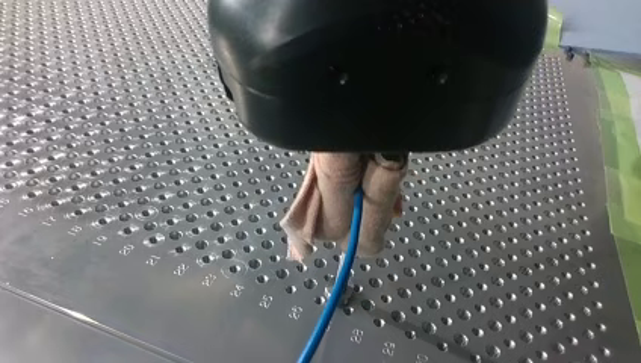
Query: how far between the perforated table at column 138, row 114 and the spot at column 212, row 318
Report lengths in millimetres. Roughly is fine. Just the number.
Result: 243
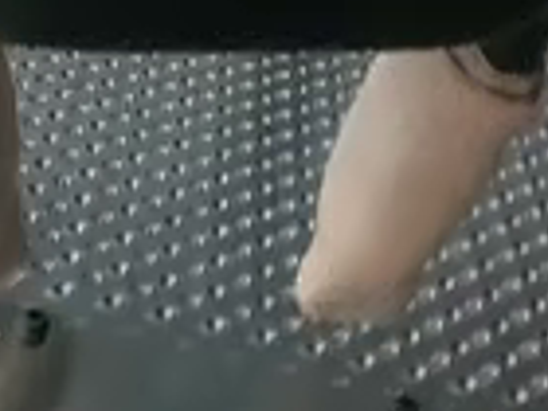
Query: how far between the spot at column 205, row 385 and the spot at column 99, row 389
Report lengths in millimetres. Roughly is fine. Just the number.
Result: 40
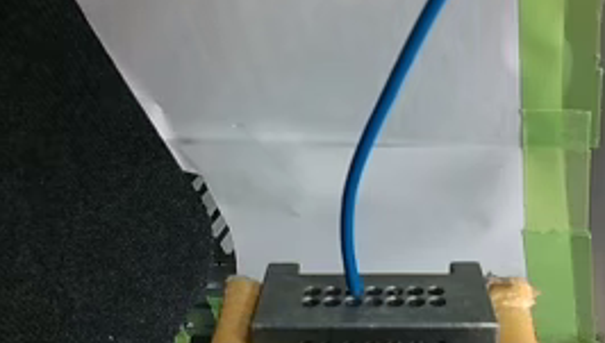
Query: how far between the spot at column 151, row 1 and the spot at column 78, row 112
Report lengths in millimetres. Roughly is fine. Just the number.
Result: 104
